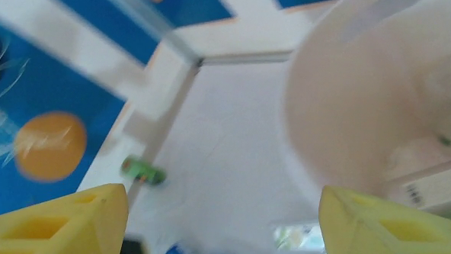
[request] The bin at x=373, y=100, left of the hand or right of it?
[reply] Right
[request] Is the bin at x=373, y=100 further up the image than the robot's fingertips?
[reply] Yes
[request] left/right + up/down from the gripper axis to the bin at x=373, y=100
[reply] Right 19.5 cm, down 11.1 cm
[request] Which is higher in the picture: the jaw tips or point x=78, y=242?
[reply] The jaw tips
